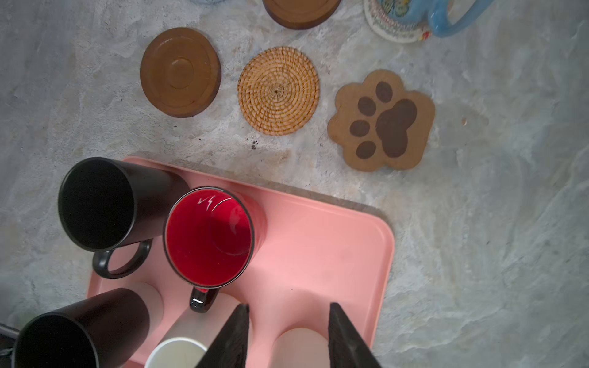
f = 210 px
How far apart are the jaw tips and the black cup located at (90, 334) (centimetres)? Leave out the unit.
21.4
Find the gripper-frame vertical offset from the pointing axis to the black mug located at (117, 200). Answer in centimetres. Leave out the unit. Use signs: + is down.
2.2
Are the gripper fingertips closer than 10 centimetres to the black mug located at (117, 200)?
Nope
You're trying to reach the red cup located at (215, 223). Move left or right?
left
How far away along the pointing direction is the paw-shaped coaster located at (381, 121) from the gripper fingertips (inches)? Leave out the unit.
8.1
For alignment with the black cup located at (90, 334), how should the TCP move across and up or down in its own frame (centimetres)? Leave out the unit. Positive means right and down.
(-17.8, 10.4)
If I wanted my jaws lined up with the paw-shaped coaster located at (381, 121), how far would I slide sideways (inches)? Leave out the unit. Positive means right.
4.9
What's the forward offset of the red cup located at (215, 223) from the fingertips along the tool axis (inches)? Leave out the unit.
6.7
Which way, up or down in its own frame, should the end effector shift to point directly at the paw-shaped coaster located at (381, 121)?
up
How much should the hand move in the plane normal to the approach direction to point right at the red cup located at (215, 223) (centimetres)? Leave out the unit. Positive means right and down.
(-8.7, 6.3)
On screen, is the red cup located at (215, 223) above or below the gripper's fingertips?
Above
